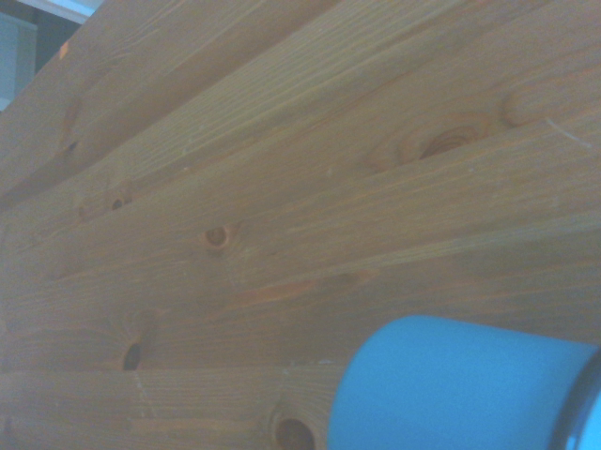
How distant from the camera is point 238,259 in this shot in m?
0.364

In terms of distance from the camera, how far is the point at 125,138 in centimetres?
50.1

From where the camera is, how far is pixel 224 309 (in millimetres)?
368

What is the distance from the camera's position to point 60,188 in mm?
595

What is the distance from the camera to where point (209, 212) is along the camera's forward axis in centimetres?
39.4

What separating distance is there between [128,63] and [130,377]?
0.274 m

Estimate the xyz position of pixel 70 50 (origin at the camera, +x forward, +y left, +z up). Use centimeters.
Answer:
(62.1, 24.8, 19.0)

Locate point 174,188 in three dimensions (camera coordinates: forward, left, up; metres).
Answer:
(0.431, 0.096, 0.027)

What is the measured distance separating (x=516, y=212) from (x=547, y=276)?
29 mm

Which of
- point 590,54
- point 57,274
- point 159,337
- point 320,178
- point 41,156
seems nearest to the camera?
point 590,54

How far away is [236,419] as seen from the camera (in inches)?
13.59

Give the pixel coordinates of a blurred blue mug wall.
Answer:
(460, 388)

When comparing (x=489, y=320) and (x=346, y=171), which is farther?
(x=346, y=171)

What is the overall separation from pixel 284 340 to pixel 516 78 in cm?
18.2

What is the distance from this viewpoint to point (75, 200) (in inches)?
22.19

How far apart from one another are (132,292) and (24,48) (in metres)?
2.471

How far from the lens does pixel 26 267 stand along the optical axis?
639 mm
